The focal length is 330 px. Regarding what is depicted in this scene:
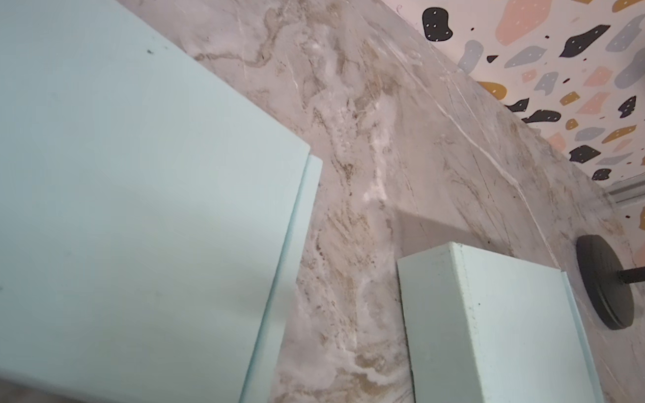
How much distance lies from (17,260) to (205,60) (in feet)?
0.453

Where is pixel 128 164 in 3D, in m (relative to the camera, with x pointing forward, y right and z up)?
(0.090, -0.056, 0.010)

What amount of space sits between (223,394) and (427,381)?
142 millimetres

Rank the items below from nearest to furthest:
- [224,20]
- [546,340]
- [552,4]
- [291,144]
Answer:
[291,144] → [224,20] → [546,340] → [552,4]

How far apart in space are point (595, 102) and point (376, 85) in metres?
0.423

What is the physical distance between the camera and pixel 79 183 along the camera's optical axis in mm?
80

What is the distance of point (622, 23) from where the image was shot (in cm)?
44.0

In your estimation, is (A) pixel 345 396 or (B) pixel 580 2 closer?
(A) pixel 345 396

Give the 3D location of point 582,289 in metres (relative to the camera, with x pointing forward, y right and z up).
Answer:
(0.432, 0.305, -0.101)

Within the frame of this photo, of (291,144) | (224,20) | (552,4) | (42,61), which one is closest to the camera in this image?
(42,61)

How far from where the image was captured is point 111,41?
0.326ft

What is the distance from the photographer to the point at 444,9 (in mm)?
403

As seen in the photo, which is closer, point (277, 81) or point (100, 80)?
point (100, 80)

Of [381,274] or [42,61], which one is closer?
[42,61]

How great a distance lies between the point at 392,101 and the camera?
0.291m

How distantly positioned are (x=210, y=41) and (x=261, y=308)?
146mm

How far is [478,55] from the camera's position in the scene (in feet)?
1.495

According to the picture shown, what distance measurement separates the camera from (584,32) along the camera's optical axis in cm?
44.5

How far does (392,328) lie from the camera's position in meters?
0.201

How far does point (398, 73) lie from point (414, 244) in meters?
0.147

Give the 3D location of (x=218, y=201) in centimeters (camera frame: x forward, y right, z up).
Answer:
(10.4, -3.4, 0.0)

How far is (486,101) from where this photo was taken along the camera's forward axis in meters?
0.432

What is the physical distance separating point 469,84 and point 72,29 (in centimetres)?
40.3
